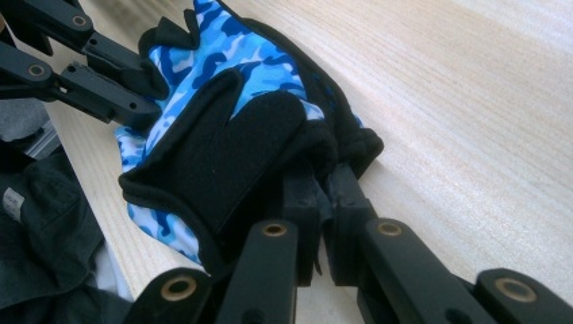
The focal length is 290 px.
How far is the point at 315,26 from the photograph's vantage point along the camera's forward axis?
5.89 inches

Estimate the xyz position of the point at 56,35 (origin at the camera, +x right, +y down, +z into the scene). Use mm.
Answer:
(-107, -59, 136)

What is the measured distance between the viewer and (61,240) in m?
0.262

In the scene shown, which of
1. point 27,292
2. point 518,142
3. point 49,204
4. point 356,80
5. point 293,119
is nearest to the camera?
point 293,119

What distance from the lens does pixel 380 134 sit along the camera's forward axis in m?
0.121

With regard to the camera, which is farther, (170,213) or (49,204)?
(49,204)

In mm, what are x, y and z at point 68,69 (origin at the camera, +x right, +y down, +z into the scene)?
(-92, -39, 123)

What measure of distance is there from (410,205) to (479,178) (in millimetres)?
26

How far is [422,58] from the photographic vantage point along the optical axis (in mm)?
126

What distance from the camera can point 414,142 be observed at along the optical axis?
0.380ft

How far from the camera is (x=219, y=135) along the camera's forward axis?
0.304 ft

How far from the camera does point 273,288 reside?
5.2 cm

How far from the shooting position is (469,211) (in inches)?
4.03

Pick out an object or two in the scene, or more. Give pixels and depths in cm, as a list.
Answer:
- glove (230,115): 9.5 cm

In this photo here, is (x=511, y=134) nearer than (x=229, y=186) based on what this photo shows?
No

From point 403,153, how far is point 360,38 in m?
0.061

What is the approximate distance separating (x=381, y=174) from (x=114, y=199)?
13.4cm

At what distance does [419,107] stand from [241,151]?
0.255ft
